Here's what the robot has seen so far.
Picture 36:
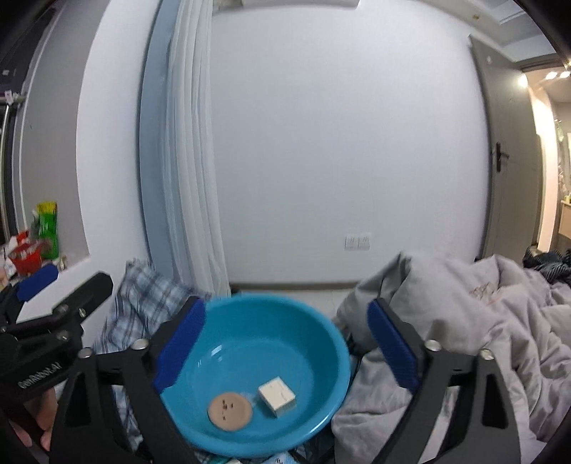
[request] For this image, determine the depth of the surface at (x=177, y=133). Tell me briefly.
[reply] Its depth is about 67.4 cm.
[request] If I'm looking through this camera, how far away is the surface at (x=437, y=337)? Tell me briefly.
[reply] 21.8 cm from the camera.
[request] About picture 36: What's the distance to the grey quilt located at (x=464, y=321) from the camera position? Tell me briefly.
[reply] Depth: 20.6 cm.
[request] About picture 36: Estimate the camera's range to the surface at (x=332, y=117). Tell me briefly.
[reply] 113.0 cm or so.
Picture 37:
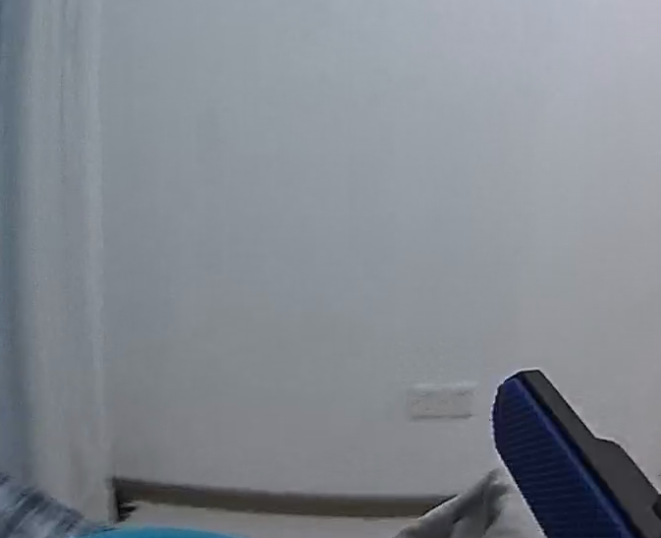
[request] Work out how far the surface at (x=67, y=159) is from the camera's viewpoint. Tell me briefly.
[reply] It's 95.3 cm away.
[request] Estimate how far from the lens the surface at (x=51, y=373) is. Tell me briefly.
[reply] It's roughly 91.8 cm from the lens.
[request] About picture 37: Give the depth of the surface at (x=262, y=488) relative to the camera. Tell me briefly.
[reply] That's 155.3 cm.
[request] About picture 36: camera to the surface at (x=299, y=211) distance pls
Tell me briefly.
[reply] 132.4 cm or so.
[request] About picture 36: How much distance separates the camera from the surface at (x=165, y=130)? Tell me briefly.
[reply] 65.9 cm, roughly.
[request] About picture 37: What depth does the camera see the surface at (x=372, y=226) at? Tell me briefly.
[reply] It's roughly 143.8 cm from the lens.
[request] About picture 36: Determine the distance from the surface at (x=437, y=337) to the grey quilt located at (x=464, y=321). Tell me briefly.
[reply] Roughly 4.5 cm.
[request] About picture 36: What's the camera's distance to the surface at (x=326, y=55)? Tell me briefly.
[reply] Maybe 99.0 cm.
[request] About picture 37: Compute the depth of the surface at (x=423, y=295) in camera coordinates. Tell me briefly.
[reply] 147.1 cm or so.
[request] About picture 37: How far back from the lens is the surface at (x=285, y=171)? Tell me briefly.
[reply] I'd estimate 141.1 cm.
